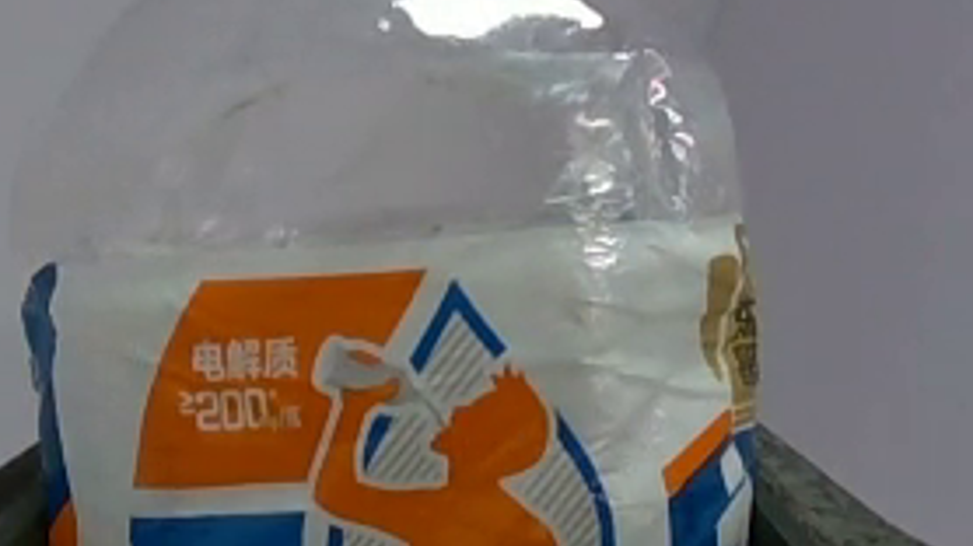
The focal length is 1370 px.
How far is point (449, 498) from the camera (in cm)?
10.1
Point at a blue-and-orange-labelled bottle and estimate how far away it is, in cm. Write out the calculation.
Pixel: (393, 299)
Edge pixels: (35, 371), (755, 343)
Size in pixels = sqrt((755 - 35)^2 + (371 - 343)^2) = 721 px
Real size ≈ 5.7 cm
Distance from the camera = focal length * real size / size in pixels = 1370 * 5.7 / 721 = 10.8 cm
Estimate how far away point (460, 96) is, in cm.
10.8
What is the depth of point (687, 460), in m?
0.106
